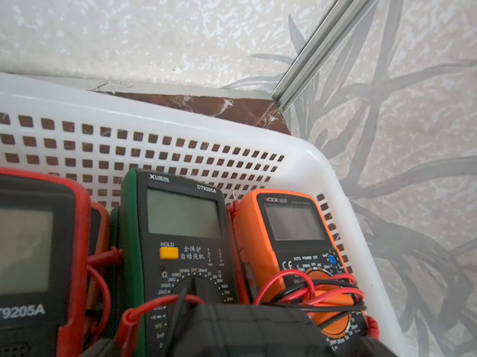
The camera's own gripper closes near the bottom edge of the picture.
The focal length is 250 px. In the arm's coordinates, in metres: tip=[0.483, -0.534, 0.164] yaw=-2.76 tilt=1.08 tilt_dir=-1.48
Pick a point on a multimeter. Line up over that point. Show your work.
Multimeter: at (252, 332)
Spot straight below the gripper: (236, 351)
Offset right in the image ~ 0.001 m
Offset up in the image ~ 0.005 m
Image right, in the arm's axes = (cos(yaw), sin(yaw)) = (cos(-2.76), sin(-2.76)) = (-0.928, -0.372)
Image up, in the arm's axes = (-sin(yaw), cos(yaw)) = (0.372, -0.928)
Move = offset right * image right + offset up * image up = 0.001 * (-0.928, -0.372) + 0.005 * (0.372, -0.928) = (0.001, -0.005) m
Goal = tip + move = (0.483, -0.534) + (0.001, -0.005) = (0.484, -0.539) m
Length of the move = sqrt(0.001**2 + (-0.005)**2) = 0.005 m
Already lined up (within 0.02 m)? 0.005 < 0.02, so yes
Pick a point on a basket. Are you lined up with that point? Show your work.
Basket: at (312, 162)
Spot straight below the gripper: (236, 351)
Offset right in the image ~ 0.110 m
Offset up in the image ~ 0.168 m
Image right, in the arm's axes = (cos(yaw), sin(yaw)) = (cos(-2.76), sin(-2.76)) = (-0.928, -0.372)
Image up, in the arm's axes = (-sin(yaw), cos(yaw)) = (0.372, -0.928)
Move = offset right * image right + offset up * image up = 0.110 * (-0.928, -0.372) + 0.168 * (0.372, -0.928) = (-0.040, -0.197) m
Goal = tip + move = (0.483, -0.534) + (-0.040, -0.197) = (0.443, -0.731) m
Length of the move = sqrt((-0.040)**2 + (-0.197)**2) = 0.201 m
Lined up (within 0.02 m)? 0.201 >= 0.02, so no
